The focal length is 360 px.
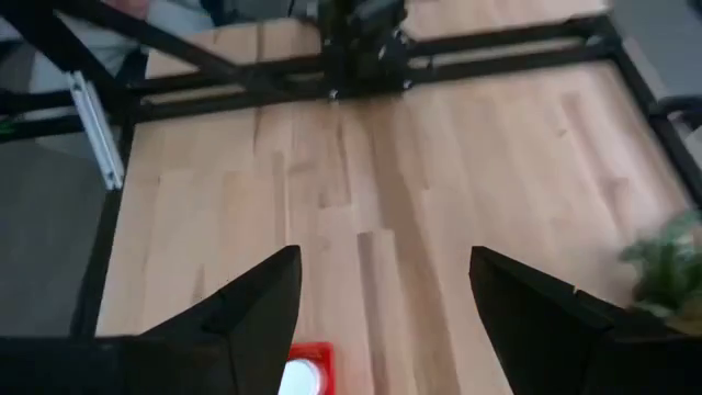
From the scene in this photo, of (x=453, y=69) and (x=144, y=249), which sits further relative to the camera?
(x=453, y=69)

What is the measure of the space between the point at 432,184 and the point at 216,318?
0.418m

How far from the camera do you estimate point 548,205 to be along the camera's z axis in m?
0.436

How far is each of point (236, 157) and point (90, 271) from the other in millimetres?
230

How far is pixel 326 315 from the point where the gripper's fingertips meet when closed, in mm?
316

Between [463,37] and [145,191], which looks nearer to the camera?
[145,191]

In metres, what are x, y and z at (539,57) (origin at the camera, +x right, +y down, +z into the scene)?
(0.273, -0.212, 0.528)

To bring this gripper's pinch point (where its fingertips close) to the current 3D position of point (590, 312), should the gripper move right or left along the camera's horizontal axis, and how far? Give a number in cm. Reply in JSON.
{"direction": "right", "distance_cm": 3.3}

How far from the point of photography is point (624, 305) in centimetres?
38.2

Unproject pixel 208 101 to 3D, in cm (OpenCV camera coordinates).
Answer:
(-22.5, -14.8, 53.7)

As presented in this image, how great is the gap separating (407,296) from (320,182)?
0.600 feet

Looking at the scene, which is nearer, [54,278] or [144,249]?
[144,249]

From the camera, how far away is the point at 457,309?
1.288 feet

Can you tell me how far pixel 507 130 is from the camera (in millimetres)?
486

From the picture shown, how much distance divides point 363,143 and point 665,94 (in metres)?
0.404

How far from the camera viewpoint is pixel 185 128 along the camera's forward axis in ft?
1.735

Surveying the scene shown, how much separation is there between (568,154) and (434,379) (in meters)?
0.329

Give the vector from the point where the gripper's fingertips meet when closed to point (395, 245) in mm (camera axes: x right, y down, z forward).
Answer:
(36, 37, 320)

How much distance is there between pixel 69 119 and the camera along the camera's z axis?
547 mm

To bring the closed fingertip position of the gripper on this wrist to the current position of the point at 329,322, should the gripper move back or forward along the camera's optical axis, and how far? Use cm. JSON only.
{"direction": "forward", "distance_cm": 28.8}

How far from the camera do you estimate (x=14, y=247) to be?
1.822ft

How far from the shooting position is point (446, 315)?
0.391 m

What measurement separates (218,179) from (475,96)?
383 millimetres

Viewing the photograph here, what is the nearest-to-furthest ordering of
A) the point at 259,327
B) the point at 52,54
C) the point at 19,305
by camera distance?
the point at 259,327 → the point at 52,54 → the point at 19,305

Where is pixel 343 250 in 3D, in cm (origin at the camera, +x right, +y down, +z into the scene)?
(-1.6, 6.2, 43.1)

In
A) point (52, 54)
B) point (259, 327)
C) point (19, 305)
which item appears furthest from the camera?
point (19, 305)

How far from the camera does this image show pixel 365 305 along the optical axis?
402 mm
